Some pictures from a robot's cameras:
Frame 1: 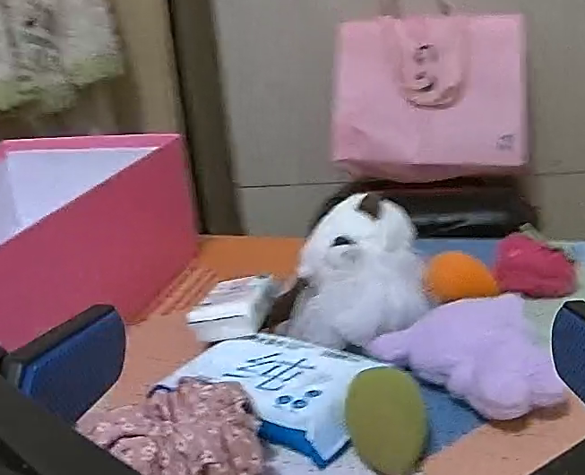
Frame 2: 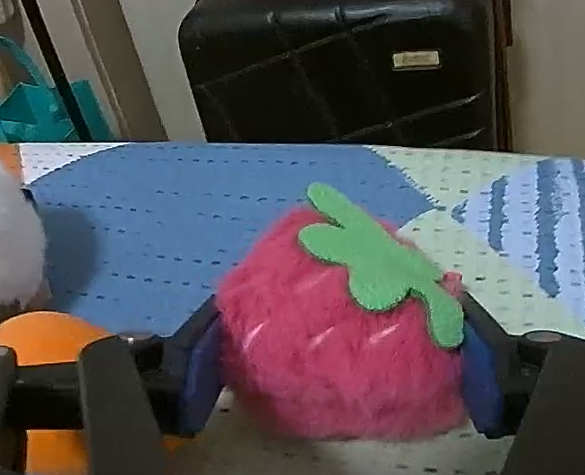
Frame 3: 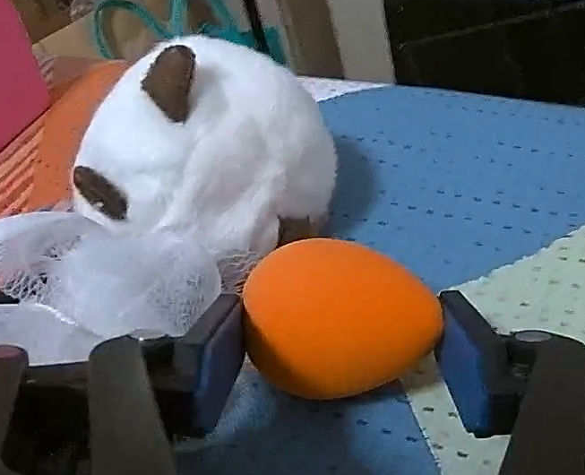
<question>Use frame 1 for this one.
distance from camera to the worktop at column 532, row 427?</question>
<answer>0.317m</answer>
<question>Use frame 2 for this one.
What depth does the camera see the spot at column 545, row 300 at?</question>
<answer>0.167m</answer>
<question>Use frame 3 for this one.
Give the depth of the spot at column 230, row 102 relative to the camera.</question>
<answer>0.175m</answer>
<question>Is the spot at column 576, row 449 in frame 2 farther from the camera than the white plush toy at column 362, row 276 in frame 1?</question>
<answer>no</answer>
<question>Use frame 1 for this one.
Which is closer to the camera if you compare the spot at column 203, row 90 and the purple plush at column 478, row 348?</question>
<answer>the purple plush at column 478, row 348</answer>
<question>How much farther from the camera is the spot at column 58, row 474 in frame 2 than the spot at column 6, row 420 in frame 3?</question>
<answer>0.054m</answer>
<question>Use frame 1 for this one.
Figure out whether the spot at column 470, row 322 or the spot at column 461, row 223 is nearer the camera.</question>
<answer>the spot at column 470, row 322</answer>
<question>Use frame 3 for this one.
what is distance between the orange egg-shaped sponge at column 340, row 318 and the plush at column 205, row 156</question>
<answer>0.062m</answer>
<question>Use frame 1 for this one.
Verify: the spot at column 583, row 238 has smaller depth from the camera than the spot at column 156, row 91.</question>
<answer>yes</answer>
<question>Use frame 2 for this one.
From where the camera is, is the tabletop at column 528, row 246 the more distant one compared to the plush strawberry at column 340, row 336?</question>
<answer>yes</answer>
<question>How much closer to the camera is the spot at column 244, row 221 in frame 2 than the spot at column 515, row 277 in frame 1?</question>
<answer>0.225m</answer>
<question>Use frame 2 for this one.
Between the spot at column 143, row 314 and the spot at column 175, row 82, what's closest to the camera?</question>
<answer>the spot at column 143, row 314</answer>
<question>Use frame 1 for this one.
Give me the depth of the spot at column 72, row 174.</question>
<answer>0.601m</answer>
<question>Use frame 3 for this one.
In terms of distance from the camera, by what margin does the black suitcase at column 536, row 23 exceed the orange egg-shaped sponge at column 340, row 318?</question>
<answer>0.500m</answer>
